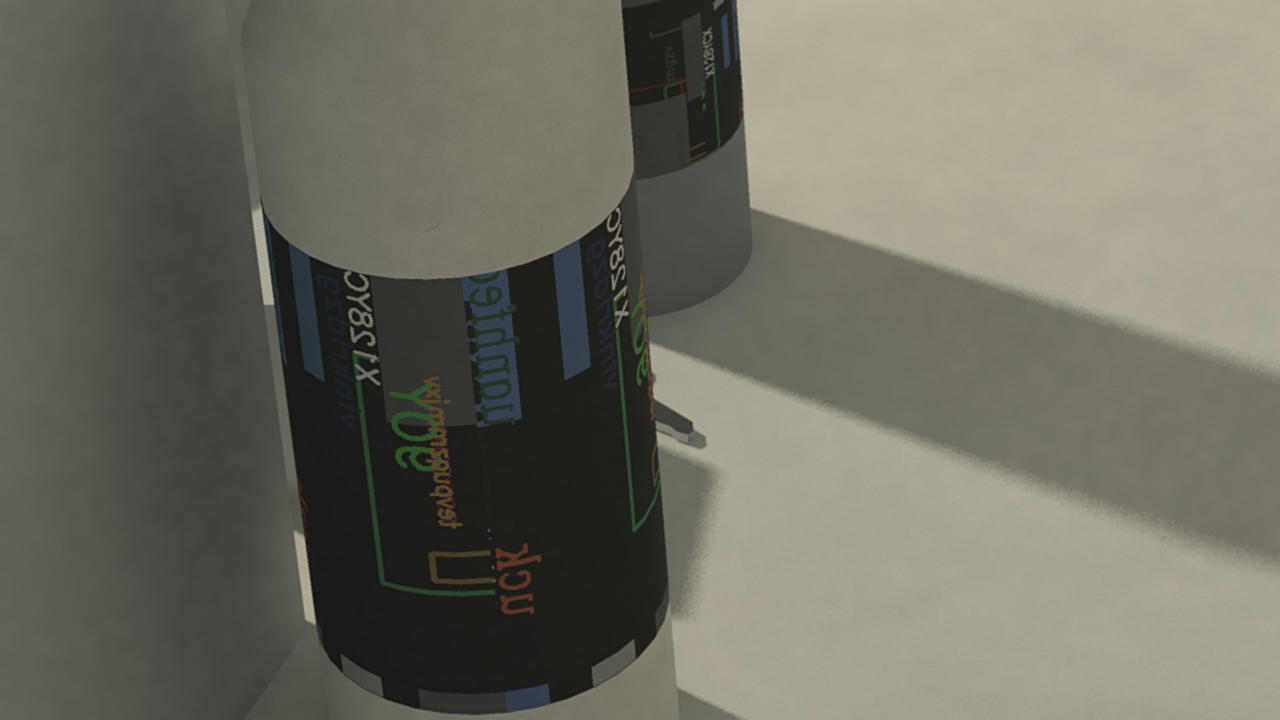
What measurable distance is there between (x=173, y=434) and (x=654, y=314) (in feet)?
0.674

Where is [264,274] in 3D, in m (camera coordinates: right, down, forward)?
(-0.086, -0.020, 1.225)

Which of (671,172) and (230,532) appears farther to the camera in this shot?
(671,172)

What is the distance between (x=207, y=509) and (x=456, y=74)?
15.7cm

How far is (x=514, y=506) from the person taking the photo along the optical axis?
1.085 meters

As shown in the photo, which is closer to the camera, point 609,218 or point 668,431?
point 609,218

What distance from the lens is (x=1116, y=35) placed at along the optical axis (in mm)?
1392

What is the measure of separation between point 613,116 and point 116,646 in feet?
0.525

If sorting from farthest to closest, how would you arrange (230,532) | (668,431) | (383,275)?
(668,431) → (230,532) → (383,275)

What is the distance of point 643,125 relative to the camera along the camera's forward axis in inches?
49.96

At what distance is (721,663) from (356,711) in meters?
0.096

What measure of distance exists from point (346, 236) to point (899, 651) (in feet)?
0.653

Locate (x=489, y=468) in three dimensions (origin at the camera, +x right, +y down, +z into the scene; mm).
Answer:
(-30, 22, 1078)

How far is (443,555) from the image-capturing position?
1.091 meters

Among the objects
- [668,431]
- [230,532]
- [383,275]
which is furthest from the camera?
[668,431]

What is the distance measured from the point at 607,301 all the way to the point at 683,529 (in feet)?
0.537

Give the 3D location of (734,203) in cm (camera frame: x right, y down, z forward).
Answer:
(2.3, -3.8, 130.0)

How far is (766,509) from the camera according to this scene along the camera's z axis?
4.046ft

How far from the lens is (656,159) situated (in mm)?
1275

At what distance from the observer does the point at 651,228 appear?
1.286 meters

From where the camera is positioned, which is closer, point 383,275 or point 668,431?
point 383,275

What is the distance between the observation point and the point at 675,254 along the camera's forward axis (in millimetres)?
1292

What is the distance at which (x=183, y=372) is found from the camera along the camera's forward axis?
1.123m
